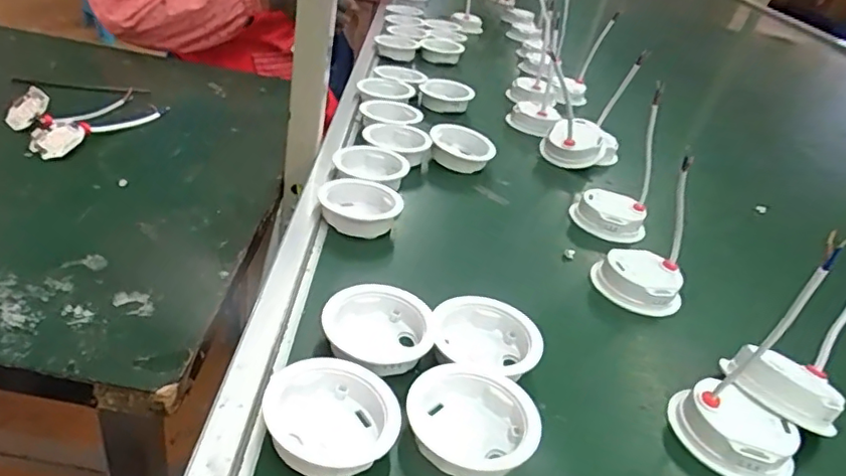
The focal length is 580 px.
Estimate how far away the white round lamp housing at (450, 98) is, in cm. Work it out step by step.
Endpoints: (419, 91), (475, 94)
True size ≈ 7.4 cm
Size in the image = √((475 - 419)² + (94 - 91)²) = 56 px
Depth = focal length · true size / size in the image = 580 · 7.4 / 56 = 76.6 cm
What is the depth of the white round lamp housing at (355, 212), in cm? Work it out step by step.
Endpoints: (317, 194), (403, 210)
True size ≈ 7.7 cm
Size in the image = √((403 - 317)² + (210 - 194)²) = 87 px
Depth = focal length · true size / size in the image = 580 · 7.7 / 87 = 51.3 cm
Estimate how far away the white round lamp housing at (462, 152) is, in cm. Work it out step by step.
Endpoints: (429, 132), (495, 155)
True size ≈ 7.7 cm
Size in the image = √((495 - 429)² + (155 - 132)²) = 70 px
Depth = focal length · true size / size in the image = 580 · 7.7 / 70 = 63.8 cm
